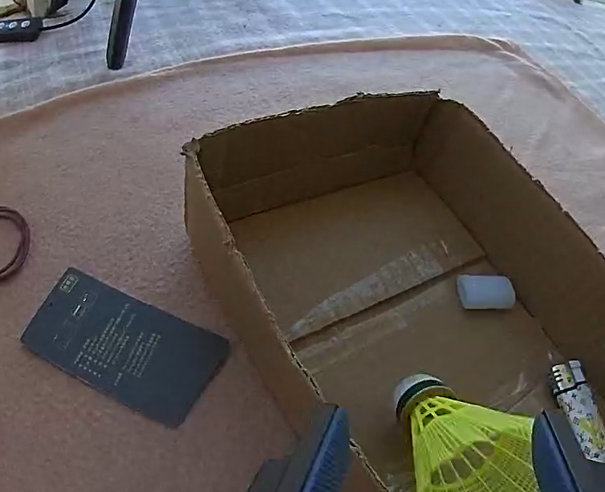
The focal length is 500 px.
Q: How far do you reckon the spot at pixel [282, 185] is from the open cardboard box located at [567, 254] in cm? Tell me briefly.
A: About 16.5 cm, straight-line.
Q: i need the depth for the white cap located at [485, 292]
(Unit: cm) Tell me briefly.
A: Its depth is about 26.4 cm.
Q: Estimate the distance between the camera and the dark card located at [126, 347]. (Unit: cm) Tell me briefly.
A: Estimated at 22.6 cm.
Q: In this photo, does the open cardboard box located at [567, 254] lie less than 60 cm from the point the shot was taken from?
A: yes
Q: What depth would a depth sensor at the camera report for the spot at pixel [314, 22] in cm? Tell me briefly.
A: 45.5 cm or so.
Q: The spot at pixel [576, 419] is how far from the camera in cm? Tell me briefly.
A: About 21.6 cm from the camera.
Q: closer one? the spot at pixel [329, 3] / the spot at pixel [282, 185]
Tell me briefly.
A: the spot at pixel [282, 185]
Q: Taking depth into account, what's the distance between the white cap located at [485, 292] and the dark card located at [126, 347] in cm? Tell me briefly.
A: My estimate is 19.4 cm.
